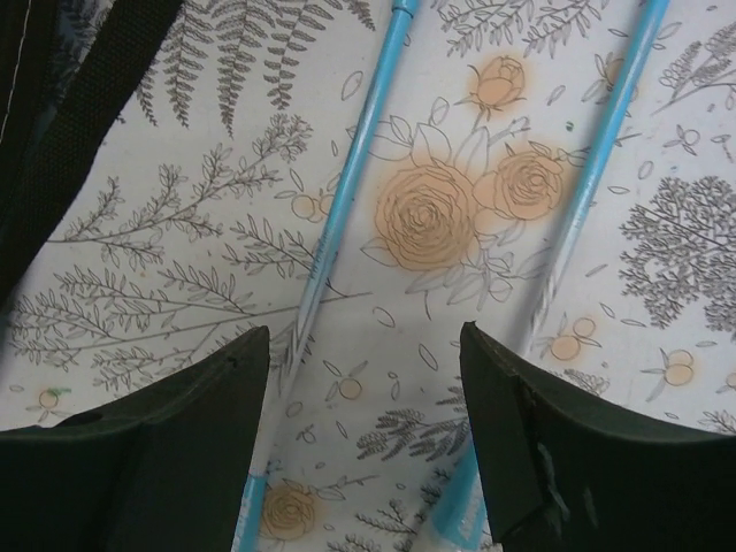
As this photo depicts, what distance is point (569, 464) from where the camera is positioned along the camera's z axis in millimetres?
69

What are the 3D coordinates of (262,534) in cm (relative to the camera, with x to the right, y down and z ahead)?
(-4.7, 11.3, 19.9)

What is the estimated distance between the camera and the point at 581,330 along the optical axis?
18.1 centimetres

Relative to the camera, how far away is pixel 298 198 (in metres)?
0.178

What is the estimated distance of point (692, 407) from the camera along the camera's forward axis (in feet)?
0.601

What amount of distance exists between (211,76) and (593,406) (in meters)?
0.170

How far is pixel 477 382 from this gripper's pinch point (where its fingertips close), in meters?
0.040

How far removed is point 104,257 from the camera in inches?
7.27

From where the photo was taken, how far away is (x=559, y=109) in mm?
169

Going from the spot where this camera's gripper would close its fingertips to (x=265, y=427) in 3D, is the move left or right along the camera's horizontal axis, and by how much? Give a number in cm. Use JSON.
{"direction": "left", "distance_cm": 4.2}

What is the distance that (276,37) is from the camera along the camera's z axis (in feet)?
0.557

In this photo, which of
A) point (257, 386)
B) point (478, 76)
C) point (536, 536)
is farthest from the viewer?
point (478, 76)

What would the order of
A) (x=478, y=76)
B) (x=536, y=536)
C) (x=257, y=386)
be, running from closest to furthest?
(x=536, y=536) → (x=257, y=386) → (x=478, y=76)

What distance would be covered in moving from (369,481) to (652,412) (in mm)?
121

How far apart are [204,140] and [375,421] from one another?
133mm

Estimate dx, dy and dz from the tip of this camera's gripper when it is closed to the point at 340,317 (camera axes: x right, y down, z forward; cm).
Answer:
(-1.0, -0.4, 3.5)

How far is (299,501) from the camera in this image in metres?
0.196

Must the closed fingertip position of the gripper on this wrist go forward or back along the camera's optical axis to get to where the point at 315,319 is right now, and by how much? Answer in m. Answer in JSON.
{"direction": "forward", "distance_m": 0.035}

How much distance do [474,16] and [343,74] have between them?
5.3cm

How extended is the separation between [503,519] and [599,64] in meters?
0.159

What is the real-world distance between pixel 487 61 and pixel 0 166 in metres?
0.193

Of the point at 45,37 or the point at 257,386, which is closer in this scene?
the point at 257,386

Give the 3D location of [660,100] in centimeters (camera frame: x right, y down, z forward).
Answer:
(11.0, -6.8, 16.7)

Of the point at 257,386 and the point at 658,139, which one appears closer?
the point at 257,386

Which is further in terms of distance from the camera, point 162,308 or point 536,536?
point 162,308

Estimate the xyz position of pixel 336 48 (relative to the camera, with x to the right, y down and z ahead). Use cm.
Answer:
(-1.2, -8.8, 17.0)

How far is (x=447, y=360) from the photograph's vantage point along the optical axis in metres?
0.185
